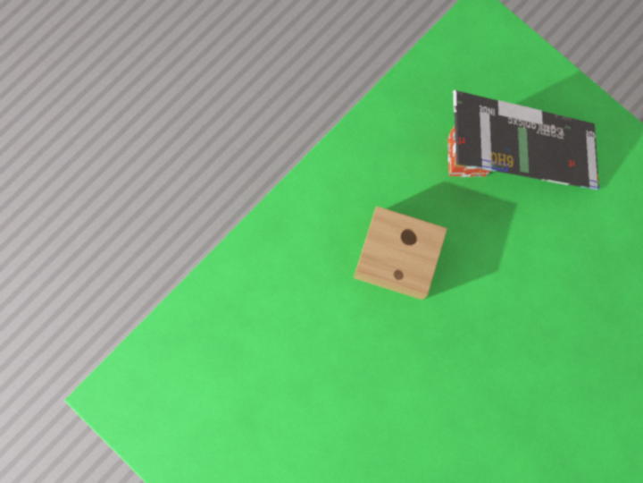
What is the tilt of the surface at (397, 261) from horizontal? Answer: 0°.
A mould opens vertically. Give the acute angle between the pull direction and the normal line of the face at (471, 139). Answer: 31°.
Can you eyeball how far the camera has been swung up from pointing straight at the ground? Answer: 11°.
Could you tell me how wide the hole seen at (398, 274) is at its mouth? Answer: 1.4 centimeters.
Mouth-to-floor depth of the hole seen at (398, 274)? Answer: 0.7 centimeters.
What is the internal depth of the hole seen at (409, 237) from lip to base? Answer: 2.7 centimeters.
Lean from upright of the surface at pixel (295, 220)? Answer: 90°.
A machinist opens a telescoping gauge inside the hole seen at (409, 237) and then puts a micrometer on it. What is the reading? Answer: 2.3 centimeters.
